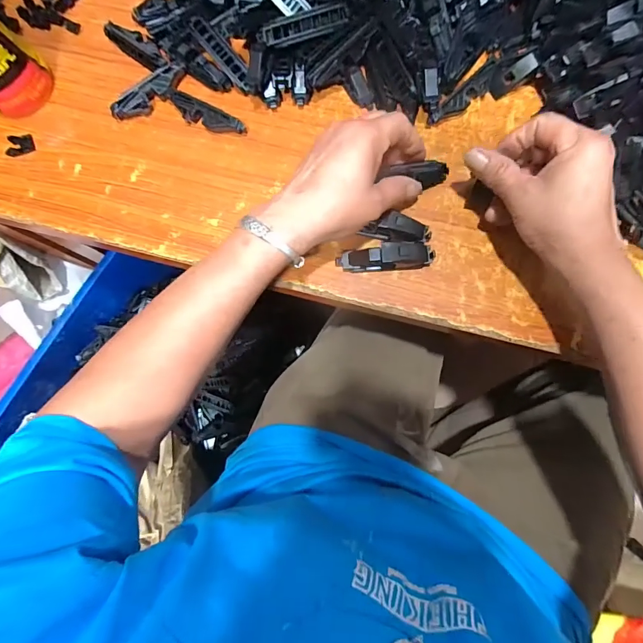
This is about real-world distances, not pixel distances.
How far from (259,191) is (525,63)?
0.845ft

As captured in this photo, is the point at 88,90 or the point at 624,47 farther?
the point at 88,90

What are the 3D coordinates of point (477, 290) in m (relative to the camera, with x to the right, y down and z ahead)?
(0.133, -0.027, 0.341)

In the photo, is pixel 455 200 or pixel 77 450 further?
pixel 455 200

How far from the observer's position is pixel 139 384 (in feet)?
0.871

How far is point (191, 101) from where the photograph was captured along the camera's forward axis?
0.370 meters

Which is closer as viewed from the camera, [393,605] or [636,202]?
[393,605]

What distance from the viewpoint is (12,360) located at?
920mm

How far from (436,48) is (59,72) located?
1.213 ft

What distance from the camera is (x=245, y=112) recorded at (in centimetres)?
38.1

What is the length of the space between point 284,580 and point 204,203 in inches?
12.04

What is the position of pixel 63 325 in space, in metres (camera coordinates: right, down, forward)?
(-0.430, 0.007, 0.670)

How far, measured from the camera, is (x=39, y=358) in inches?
26.03

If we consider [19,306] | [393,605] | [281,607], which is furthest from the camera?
[19,306]

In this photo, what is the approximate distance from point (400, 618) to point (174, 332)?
22.3 cm

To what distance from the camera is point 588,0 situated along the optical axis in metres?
0.329

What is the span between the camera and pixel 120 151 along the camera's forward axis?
387mm

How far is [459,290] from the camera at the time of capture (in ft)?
1.124

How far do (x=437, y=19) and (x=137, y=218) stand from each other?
0.324 metres

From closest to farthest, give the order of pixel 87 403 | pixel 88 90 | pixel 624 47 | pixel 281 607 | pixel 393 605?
1. pixel 281 607
2. pixel 393 605
3. pixel 87 403
4. pixel 624 47
5. pixel 88 90

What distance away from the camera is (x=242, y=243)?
0.281m

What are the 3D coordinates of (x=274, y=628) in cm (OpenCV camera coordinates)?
(-2.4, 15.5, 20.3)

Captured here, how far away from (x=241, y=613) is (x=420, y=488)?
0.732 ft
